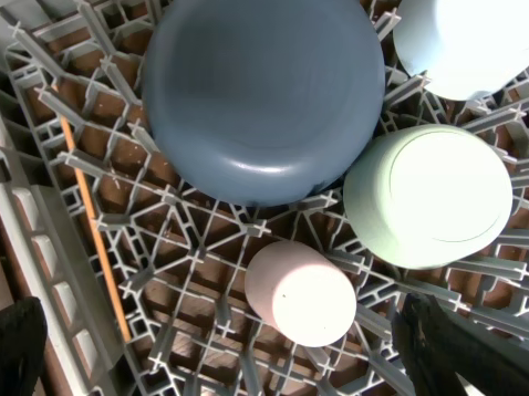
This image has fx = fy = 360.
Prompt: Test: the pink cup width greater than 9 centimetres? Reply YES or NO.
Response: NO

